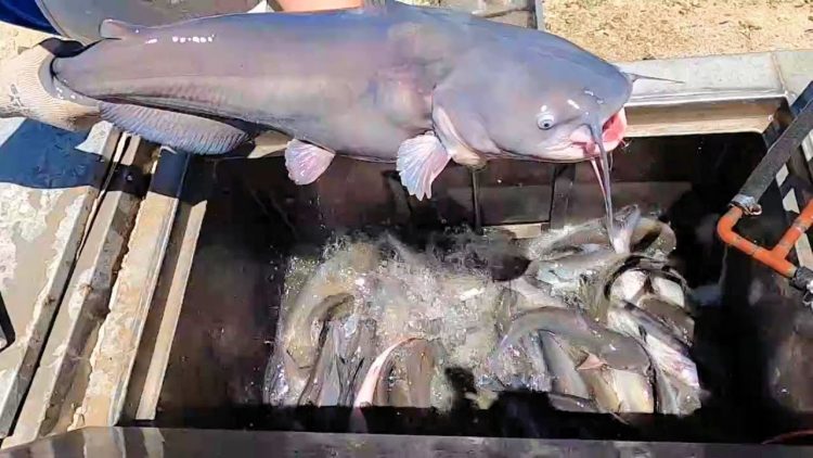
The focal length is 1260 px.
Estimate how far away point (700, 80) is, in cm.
205.7
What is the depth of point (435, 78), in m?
1.549
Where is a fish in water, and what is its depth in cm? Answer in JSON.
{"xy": [324, 299], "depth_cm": 237.5}
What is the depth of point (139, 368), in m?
1.950
